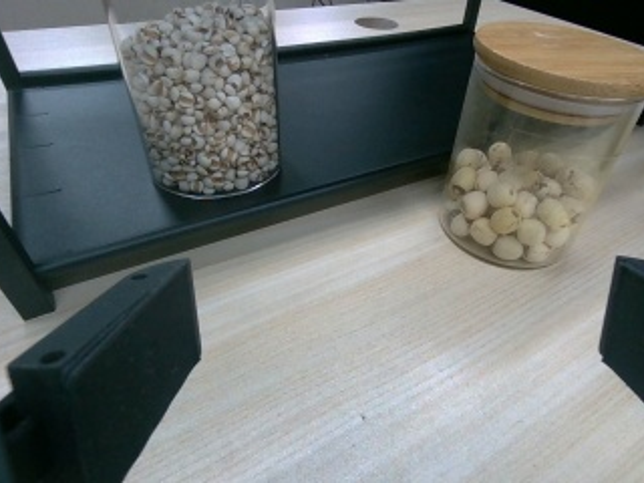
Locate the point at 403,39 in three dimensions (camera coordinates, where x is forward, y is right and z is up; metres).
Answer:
(0.444, 0.085, 0.209)

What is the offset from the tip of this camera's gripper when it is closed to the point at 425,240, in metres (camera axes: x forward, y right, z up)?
(0.111, 0.033, 0.008)

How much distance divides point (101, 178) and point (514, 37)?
0.708 ft

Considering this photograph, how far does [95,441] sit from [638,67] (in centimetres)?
20.4

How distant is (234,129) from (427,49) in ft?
1.010

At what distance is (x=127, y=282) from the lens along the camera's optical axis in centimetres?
8.5

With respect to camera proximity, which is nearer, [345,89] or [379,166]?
[379,166]

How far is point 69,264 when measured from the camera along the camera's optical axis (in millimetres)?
184

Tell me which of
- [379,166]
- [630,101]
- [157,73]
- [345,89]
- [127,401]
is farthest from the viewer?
[345,89]

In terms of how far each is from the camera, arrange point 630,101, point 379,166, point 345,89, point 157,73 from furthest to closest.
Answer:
1. point 345,89
2. point 379,166
3. point 157,73
4. point 630,101

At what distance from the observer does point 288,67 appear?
382 mm

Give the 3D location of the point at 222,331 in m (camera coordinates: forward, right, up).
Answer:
(0.180, -0.039, -0.036)

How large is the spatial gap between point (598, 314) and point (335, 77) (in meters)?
0.274

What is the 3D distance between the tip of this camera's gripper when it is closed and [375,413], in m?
0.066

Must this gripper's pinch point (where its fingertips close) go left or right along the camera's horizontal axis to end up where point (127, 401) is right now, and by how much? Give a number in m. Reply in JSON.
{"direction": "left", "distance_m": 0.051}

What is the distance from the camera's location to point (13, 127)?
11.14 inches

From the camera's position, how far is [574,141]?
162 mm

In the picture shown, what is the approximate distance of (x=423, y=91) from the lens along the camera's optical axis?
0.352m

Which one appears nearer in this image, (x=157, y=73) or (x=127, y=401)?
(x=127, y=401)

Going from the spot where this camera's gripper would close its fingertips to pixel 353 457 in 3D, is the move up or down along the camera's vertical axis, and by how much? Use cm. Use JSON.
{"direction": "down", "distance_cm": 6.3}

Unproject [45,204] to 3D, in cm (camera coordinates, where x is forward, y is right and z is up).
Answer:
(22.6, -13.4, 1.8)

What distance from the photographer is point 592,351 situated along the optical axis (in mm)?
170

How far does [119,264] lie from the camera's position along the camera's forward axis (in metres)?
0.202

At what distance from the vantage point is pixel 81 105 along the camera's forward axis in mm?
308

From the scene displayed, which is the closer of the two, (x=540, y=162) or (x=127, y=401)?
(x=127, y=401)

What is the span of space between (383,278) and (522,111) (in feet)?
0.304
